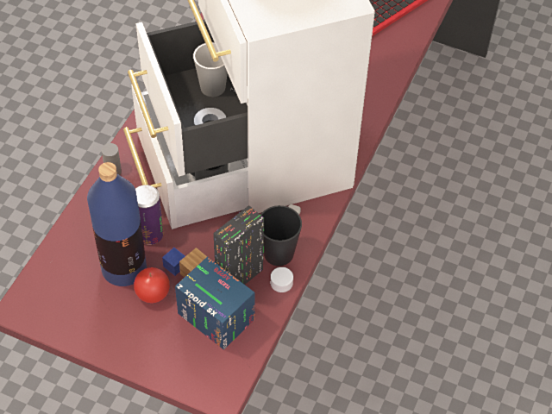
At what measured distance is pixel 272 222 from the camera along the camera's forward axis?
218.3 centimetres

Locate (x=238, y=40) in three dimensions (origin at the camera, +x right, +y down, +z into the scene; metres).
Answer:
(-0.063, -0.279, 1.887)

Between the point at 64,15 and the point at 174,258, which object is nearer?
the point at 174,258

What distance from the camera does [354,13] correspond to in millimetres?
1912

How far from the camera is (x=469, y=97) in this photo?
3622 mm

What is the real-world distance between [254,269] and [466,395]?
42.32 inches

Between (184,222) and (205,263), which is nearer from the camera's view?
(205,263)

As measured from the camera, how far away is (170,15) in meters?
3.817

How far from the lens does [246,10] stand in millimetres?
1912

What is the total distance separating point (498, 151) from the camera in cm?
349.3

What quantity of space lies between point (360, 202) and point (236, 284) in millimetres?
1363

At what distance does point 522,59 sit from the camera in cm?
372.7

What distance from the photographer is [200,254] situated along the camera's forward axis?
2157mm

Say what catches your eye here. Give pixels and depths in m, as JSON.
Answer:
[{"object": "box", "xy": [215, 303], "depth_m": 2.030}, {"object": "can", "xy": [150, 214], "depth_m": 2.136}]

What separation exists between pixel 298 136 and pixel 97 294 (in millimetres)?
489

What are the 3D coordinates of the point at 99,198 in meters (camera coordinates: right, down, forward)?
(-0.309, -0.014, 1.966)

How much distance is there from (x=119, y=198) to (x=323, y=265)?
1344 mm

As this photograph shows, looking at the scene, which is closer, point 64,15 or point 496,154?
point 496,154
